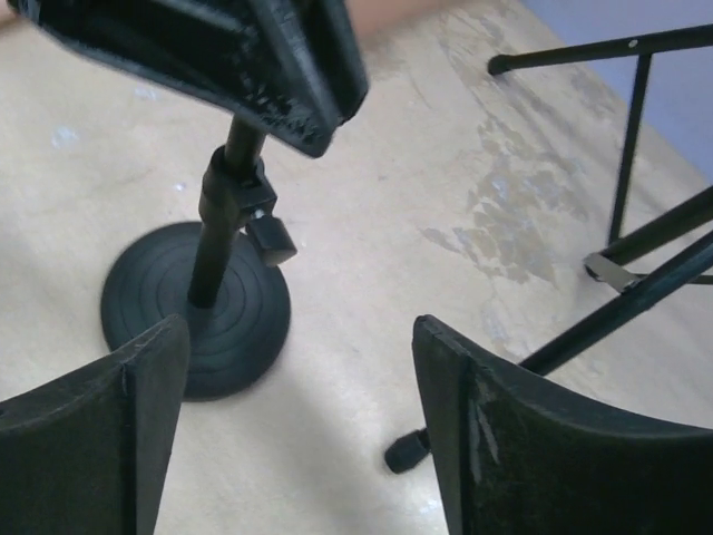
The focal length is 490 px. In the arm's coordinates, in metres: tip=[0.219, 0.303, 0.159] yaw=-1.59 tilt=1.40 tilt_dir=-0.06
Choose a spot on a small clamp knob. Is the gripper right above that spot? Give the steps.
Small clamp knob: at (266, 231)
Going straight down, the gripper lands at: (250, 424)
Offset right in the picture: about -0.012 m (measured in the arm's xy plane; from this camera angle, the point appears right of the landing spot)
Offset up in the picture: about 0.035 m
Picture right, in the arm's axes = (cos(yaw), sin(yaw)) = (cos(-1.59), sin(-1.59)) = (-0.019, -1.000)
Picture up, in the arm's axes = (-sin(yaw), cos(yaw)) = (1.000, -0.019)
Move = offset right * picture right + offset up * picture up = -0.012 * (-0.019, -1.000) + 0.035 * (1.000, -0.019) = (0.035, 0.011) m
Target = tip + move = (0.219, 0.303) + (0.035, 0.011) = (0.254, 0.314) m
Length of the move = sqrt(0.035^2 + 0.011^2) = 0.037 m
Lined up (within 0.02 m)? 0.037 >= 0.02, so no
